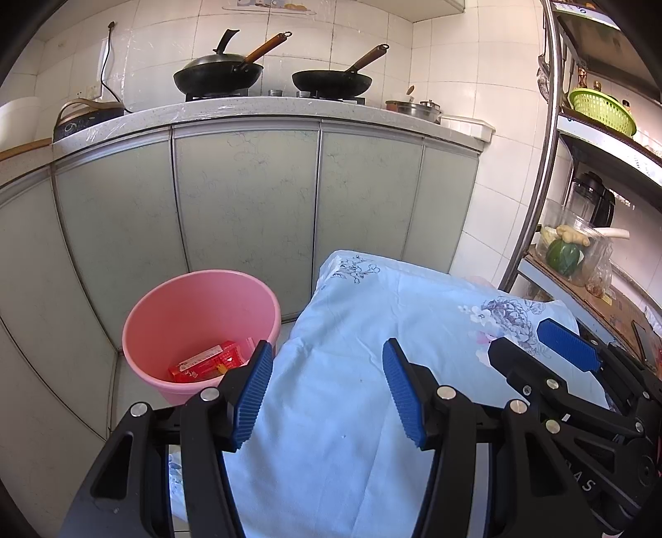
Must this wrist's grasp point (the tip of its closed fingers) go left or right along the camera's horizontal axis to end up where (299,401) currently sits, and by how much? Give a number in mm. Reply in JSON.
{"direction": "left", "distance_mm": 28}

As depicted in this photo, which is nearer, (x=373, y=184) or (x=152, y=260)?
(x=152, y=260)

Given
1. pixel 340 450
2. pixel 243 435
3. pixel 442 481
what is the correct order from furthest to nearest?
pixel 340 450
pixel 243 435
pixel 442 481

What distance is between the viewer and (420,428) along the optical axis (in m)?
0.07

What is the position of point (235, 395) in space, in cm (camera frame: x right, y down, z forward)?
(-3.1, 3.8, 7.5)

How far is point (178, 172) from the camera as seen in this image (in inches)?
20.27

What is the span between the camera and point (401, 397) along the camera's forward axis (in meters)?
0.09

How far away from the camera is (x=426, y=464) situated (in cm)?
17.6

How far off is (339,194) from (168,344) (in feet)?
2.03

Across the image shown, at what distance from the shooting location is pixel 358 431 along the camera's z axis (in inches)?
8.14

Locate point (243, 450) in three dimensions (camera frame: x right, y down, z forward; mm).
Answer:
(-71, 141, 170)

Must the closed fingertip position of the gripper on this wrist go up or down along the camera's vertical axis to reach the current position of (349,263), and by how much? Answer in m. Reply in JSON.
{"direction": "up", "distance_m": 0.063}

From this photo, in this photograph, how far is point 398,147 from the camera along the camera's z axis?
2.423 feet

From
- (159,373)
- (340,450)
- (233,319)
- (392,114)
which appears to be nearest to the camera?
(340,450)

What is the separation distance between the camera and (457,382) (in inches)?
10.11

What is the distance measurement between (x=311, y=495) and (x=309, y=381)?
0.12 m

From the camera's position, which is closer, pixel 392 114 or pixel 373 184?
pixel 392 114

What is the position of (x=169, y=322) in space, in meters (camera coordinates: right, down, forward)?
(-0.262, 0.068, 0.355)

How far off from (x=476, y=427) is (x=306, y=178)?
2.343ft

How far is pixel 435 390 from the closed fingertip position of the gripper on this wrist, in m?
0.07

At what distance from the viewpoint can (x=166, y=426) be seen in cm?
6.1

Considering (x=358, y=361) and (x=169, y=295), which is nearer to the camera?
(x=358, y=361)

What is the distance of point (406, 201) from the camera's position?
87.8 centimetres

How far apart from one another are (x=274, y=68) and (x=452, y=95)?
0.87 metres

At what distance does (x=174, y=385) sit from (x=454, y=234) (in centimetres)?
122.6

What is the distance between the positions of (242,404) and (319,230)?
29.44 inches

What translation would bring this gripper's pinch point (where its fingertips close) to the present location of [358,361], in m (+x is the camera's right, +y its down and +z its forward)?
(0.033, 0.057, 0.149)
